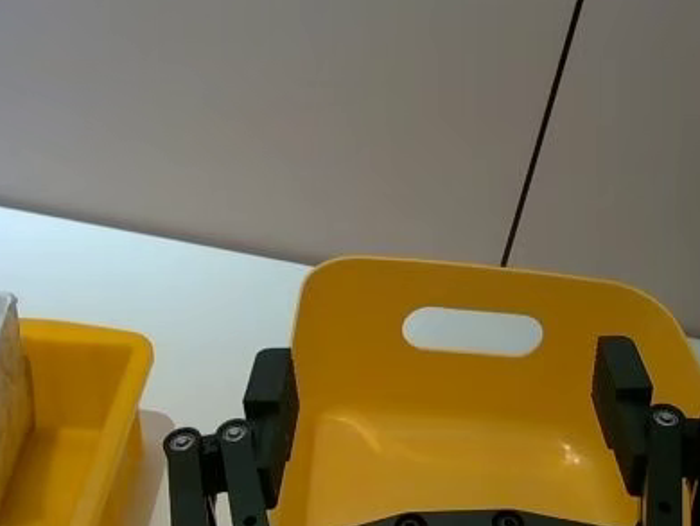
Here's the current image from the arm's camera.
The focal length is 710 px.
Operator: Pick the farther one: the point at column 372, row 286 or the point at column 600, row 194.
(1) the point at column 600, row 194 (2) the point at column 372, row 286
Robot: (1)
Operator: depth from camera for the point at column 697, row 410
(1) 9 cm (2) 33 cm (3) 14 cm (4) 21 cm
Robot: (2)
Operator: What's the spatial distance between the point at column 315, row 49 and the point at column 449, row 408?
(1) 103 cm (2) 50 cm (3) 24 cm (4) 213 cm
Robot: (3)
